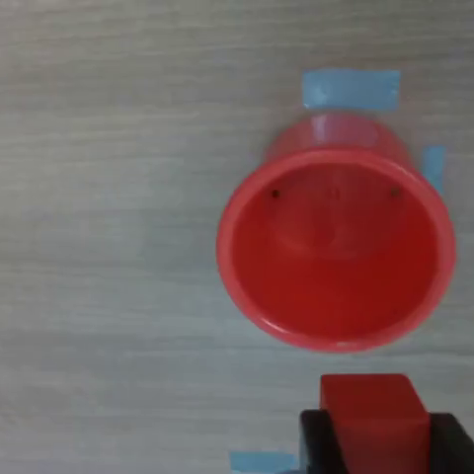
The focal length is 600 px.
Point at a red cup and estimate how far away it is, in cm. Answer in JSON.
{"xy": [336, 254], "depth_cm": 31.3}
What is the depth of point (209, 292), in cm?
34.9
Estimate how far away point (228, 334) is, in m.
0.362
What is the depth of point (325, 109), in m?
0.287
